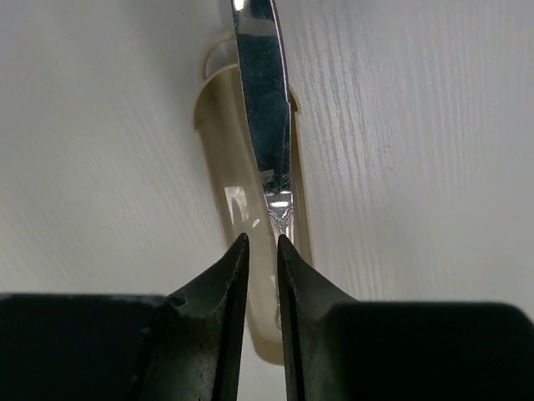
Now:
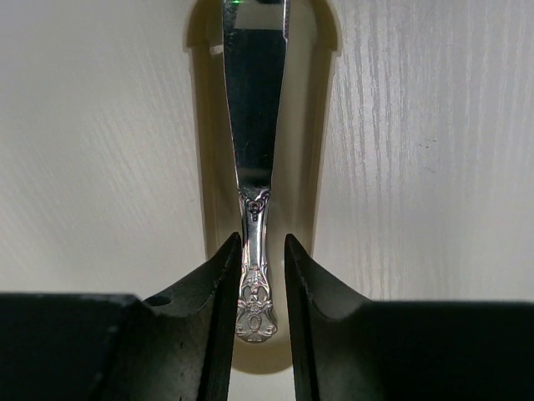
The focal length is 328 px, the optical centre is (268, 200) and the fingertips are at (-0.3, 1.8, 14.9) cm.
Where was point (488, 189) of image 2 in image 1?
[436, 179]
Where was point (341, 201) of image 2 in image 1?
[325, 201]
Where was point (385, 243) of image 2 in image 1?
[365, 242]
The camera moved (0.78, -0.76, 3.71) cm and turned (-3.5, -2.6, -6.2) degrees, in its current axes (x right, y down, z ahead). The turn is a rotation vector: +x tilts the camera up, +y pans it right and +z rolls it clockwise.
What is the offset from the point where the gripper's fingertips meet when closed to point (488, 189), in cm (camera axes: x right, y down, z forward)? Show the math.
Same point in image 1: (436, 179)
Lens distortion: small
Without the rotation = (436, 179) rotated by (3.5, 2.6, 6.2) degrees = (458, 178)
Parallax in x = 458 − 488 = -30 px
Pixels from centre = 458 − 268 = 190 px
Depth = (focal length × move right − pixels from centre × move ahead) / parallax = (328 × 0.78 − 190 × 3.71) / (-30) = (255.84 − 704.9) / (-30) = -449.06 / (-30) = 15.0 cm
Right of the camera = (x − centre x) × depth / focal length = (488 − 268) × 15.0 / 328 = 10.1 cm
Down from the camera = (y − centre y) × depth / focal length = (189 − 200) × 15.0 / 328 = -0.5 cm
From the fingertips = (right, down, depth) − fingertips = (10.1, -0.5, 15.0) − (-0.3, 1.8, 14.9) = (10.4, -2.3, 0.1) cm
Between the fingers? no
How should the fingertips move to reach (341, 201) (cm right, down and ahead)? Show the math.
Same point in image 1: (325, 201)
Lens distortion: small
Without the rotation = (325, 201) rotated by (3.5, 2.6, 6.2) degrees = (341, 188)
Parallax in y = 188 − 201 = -13 px
Pixels from centre = 188 − 200 = -12 px
Depth = (focal length × move down − pixels from centre × move ahead) / parallax = (328 × (-0.76) − (-12) × 3.71) / (-13) = (-249.28 − (-44.52)) / (-13) = -204.76 / (-13) = 15.8 cm
Right of the camera = (x − centre x) × depth / focal length = (341 − 268) × 15.8 / 328 = 3.5 cm
Down from the camera = (y − centre y) × depth / focal length = (201 − 200) × 15.8 / 328 = 0.0 cm
From the fingertips = (right, down, depth) − fingertips = (3.5, 0.0, 15.8) − (-0.3, 1.8, 14.9) = (3.8, -1.8, 0.9) cm
Between the fingers? no
